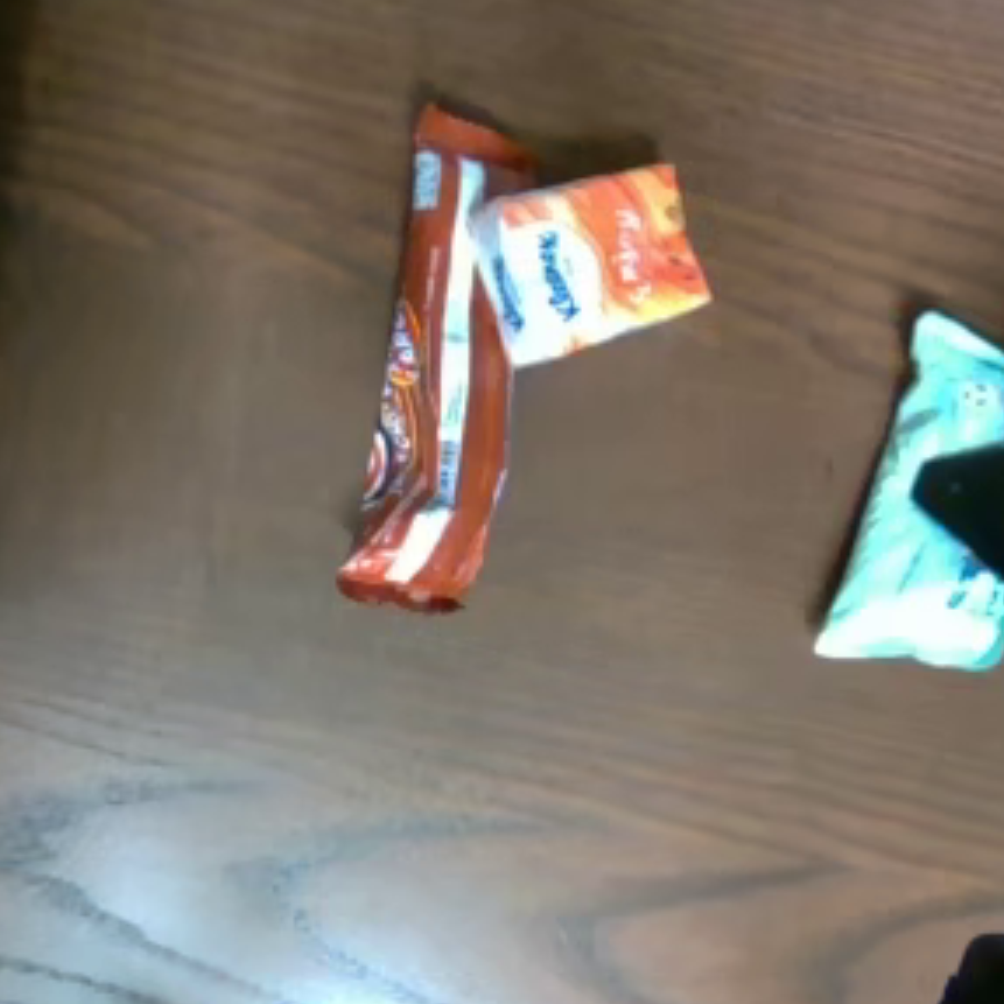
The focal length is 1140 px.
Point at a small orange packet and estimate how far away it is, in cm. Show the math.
Pixel: (442, 407)
Edge pixels: (407, 605), (491, 130)
Size in pixels = √((491 - 407)² + (605 - 130)²) = 482 px
Real size ≈ 16.7 cm
Depth = focal length × real size / size in pixels = 1140 × 16.7 / 482 = 39.5 cm
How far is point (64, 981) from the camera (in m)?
0.401
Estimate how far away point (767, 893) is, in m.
0.417
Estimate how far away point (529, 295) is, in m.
0.362
